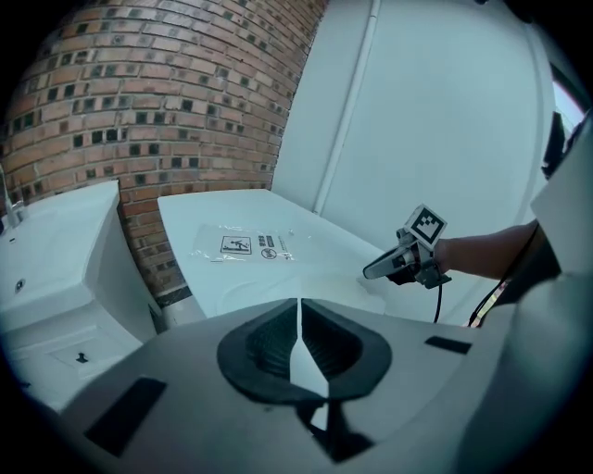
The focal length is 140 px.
### Camera-to-pixel (288, 207) range? I need it in cm.
Judging by eye, pixel (288, 207) is 69 cm from the camera.

### How much distance separates the camera from pixel (230, 296)? I need it in cm.
From the lens, pixel (230, 296) is about 21 cm away.

### What distance is pixel (309, 194) from the camera at? I need it in cm.
The distance from the camera to pixel (309, 194) is 78 cm.

### I need to know: is pixel (287, 286) nearer the camera than pixel (382, 141) is? Answer yes or no.
Yes

### I need to know: is pixel (208, 256) nearer the camera than pixel (333, 230) is? Answer yes or no.
Yes

### Give me the direct distance from pixel (333, 230) to pixel (208, 256). I need it in cm.
The distance separating pixel (333, 230) and pixel (208, 256) is roughly 48 cm.

